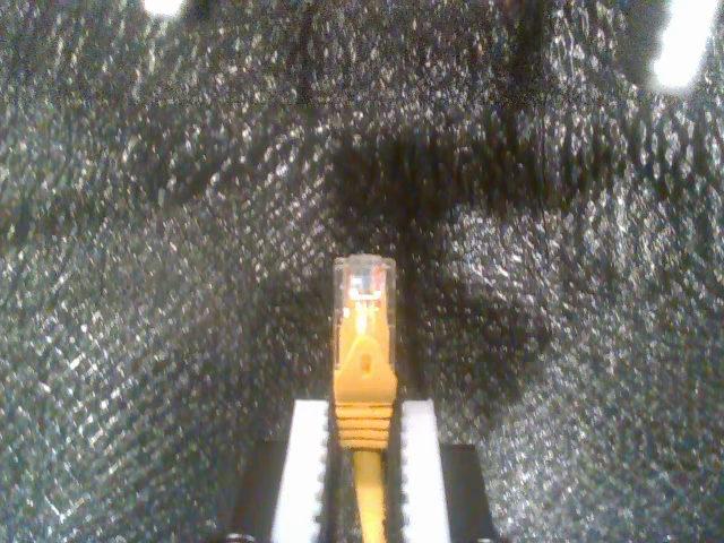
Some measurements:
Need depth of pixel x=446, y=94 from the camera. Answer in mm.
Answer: 343 mm
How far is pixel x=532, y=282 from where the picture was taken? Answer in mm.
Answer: 337 mm
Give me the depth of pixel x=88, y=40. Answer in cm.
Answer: 36.0 cm
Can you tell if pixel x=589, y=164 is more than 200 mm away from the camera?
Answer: yes
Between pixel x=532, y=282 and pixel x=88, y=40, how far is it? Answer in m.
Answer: 0.259 m
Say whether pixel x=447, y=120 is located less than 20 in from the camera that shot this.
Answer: yes
